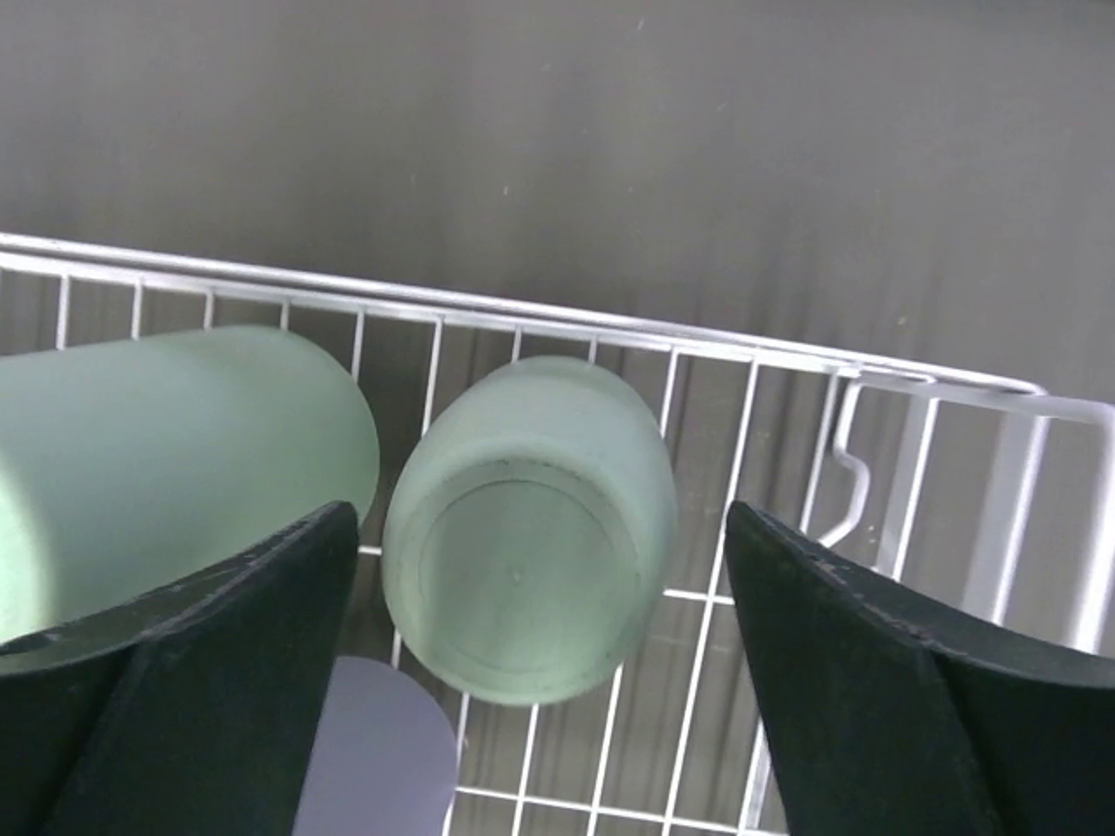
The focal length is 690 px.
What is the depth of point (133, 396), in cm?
14.0
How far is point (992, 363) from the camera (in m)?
0.27
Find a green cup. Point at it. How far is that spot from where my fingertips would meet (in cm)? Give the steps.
Where the fingertips would meet: at (540, 516), depth: about 14.9 cm
Green cup: at (532, 530), depth: about 12.5 cm
Ahead = object depth - fingertip depth = 12.5 - 14.9 = -2.4 cm
Right of the fingertips: about -0.1 cm
Down from the fingertips: about -0.1 cm
Straight-line distance = sqrt(ahead^2 + right^2 + down^2) = sqrt((-2.4)^2 + (-0.1)^2 + (-0.1)^2) = 2.4 cm
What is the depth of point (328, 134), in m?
0.27
